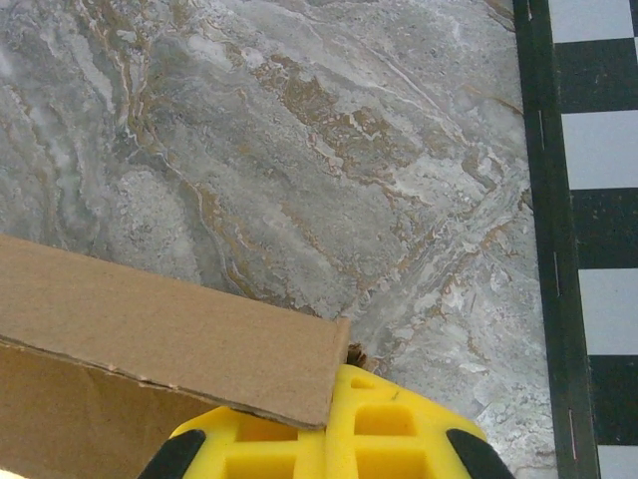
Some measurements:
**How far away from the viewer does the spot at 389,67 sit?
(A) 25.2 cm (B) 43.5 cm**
(A)

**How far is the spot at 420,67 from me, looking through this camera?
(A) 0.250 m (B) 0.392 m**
(A)

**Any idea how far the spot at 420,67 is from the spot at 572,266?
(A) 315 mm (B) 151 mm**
(B)

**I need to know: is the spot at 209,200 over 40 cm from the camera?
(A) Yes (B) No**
(B)

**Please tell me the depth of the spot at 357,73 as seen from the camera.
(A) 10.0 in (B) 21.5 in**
(A)

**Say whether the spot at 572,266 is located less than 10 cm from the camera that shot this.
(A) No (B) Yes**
(A)

